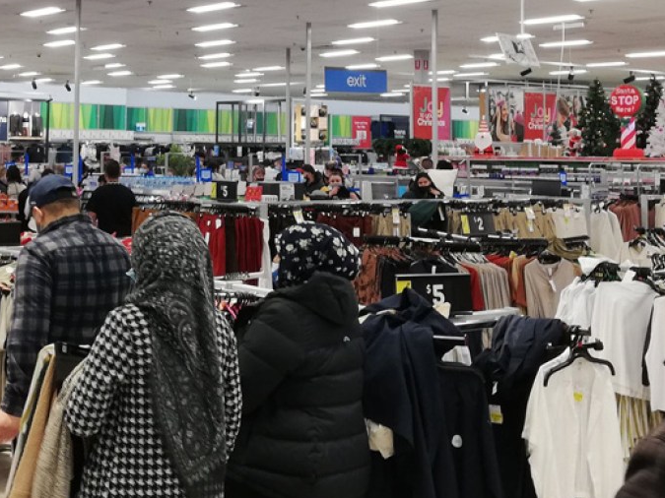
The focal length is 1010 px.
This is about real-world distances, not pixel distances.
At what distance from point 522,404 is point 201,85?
1088 inches

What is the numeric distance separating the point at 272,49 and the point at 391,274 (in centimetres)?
1582

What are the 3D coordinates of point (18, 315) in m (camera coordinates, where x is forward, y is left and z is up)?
(3.97, 1.26, -0.27)

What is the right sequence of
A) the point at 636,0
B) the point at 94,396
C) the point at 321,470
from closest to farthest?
the point at 94,396
the point at 321,470
the point at 636,0

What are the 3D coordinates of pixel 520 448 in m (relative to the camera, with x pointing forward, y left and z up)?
(3.71, -0.65, -0.70)

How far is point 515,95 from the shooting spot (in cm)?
2103

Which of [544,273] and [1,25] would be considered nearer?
[544,273]

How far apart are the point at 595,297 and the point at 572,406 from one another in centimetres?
109

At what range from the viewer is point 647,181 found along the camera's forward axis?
14407mm

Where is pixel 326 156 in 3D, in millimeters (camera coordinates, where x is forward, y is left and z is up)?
(21434, 135, 1940)

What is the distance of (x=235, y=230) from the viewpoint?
8977 mm

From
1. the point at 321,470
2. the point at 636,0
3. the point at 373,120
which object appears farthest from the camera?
the point at 373,120

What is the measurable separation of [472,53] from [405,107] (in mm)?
14905

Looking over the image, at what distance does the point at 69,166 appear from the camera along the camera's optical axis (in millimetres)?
23241

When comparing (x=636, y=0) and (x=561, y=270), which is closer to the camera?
(x=561, y=270)

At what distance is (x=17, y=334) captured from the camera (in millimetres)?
3895

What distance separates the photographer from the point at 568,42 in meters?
19.9

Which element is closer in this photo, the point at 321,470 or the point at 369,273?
the point at 321,470

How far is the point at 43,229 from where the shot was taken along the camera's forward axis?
426 centimetres

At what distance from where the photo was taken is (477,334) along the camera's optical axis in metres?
4.23

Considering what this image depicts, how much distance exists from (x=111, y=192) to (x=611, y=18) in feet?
33.3

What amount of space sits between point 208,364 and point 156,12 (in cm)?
1427

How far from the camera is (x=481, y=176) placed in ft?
52.8
